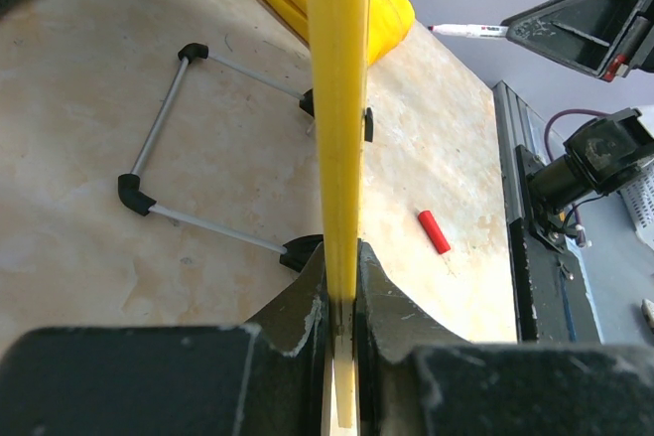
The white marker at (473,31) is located 263 mm from the end effector's fingertips.
